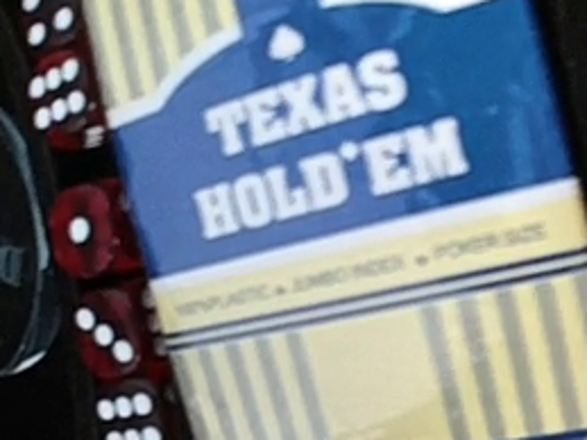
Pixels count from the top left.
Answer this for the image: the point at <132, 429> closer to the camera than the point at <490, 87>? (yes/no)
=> no
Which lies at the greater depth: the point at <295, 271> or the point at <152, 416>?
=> the point at <152, 416>
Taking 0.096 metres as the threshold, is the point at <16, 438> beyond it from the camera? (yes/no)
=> yes
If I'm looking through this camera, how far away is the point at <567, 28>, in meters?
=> 0.090 metres
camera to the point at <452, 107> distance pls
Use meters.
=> 0.092 metres
